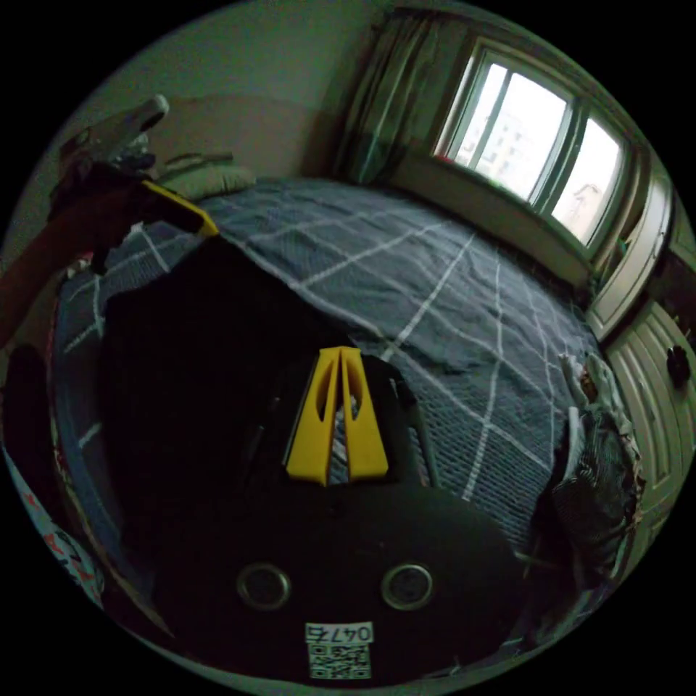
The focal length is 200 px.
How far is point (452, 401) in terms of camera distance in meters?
0.29

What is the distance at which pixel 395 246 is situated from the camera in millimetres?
602

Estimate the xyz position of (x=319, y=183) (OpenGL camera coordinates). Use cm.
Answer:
(-22.2, 119.3, -113.4)

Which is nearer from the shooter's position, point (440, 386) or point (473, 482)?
point (473, 482)

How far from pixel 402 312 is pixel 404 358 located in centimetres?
11.8

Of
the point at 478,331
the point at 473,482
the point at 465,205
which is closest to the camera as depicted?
the point at 473,482

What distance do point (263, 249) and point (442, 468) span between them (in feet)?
1.77

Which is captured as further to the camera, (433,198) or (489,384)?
(433,198)

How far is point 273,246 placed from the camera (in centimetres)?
43.3

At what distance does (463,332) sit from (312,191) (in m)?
1.08

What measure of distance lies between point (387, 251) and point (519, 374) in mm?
483

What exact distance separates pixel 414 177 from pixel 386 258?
5.410 ft

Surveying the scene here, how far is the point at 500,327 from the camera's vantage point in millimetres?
477

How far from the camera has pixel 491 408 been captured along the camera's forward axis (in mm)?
303

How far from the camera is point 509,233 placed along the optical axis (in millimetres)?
1229

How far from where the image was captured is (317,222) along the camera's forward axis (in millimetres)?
582

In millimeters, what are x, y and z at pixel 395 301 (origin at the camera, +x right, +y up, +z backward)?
(93, 105, -409)

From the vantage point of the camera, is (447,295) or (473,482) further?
(447,295)

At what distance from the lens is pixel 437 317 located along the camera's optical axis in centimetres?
41.8

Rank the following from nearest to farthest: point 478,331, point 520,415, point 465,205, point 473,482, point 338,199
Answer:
point 473,482
point 520,415
point 478,331
point 338,199
point 465,205

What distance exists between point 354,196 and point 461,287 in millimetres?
902

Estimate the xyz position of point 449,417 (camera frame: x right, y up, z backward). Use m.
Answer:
(0.147, -0.096, -0.277)

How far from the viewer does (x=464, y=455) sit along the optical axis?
0.793 feet
